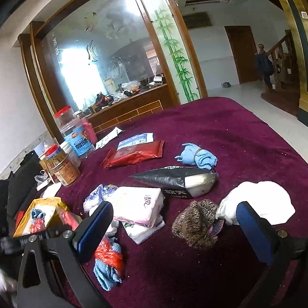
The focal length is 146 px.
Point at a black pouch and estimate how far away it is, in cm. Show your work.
Pixel: (173, 179)
Opposite edges: (132, 178), (214, 184)
Size in the image = √((214 − 132)² + (184 − 178)²) = 82 px
Physical size ≈ 11.9 cm
Depth = focal length × physical size / size in the image = 146 × 11.9 / 82 = 21.2 cm
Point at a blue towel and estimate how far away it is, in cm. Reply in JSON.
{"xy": [199, 155], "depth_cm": 25.1}
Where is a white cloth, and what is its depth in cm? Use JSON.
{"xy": [263, 201], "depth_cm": 13.7}
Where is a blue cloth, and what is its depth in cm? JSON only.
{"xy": [108, 263], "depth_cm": 13.4}
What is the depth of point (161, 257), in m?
0.152
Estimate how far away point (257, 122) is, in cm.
32.7
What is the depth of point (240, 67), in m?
3.482
